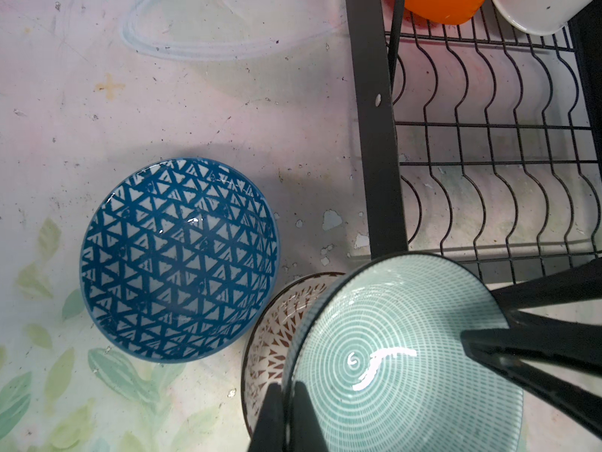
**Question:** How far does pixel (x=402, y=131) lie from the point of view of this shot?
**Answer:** roughly 10.8 inches

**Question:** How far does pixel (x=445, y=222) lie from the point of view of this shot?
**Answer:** roughly 10.4 inches

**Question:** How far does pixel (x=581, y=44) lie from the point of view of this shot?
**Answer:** roughly 12.0 inches

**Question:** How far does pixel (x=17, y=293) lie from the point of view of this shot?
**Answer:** roughly 7.1 inches

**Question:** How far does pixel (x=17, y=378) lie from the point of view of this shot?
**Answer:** roughly 6.7 inches

